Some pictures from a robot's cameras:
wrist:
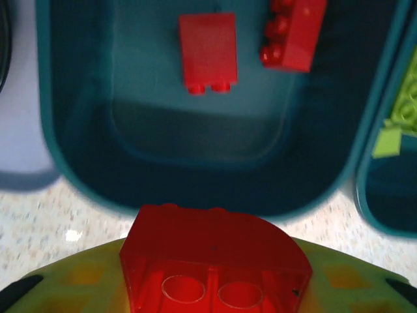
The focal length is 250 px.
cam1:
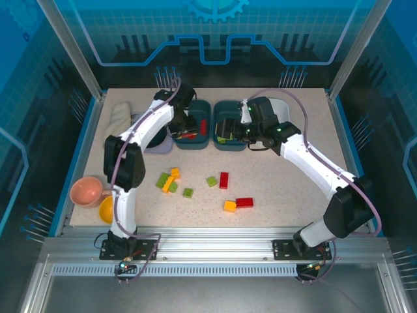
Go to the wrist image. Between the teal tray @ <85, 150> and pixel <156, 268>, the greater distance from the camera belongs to the teal tray @ <85, 150>.
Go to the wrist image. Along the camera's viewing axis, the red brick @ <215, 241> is 7.0 centimeters out.
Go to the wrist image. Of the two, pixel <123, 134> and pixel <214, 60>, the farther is pixel <123, 134>.
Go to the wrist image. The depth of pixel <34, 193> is 18.6 centimeters.
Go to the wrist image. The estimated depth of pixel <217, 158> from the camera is 19.5 centimeters.
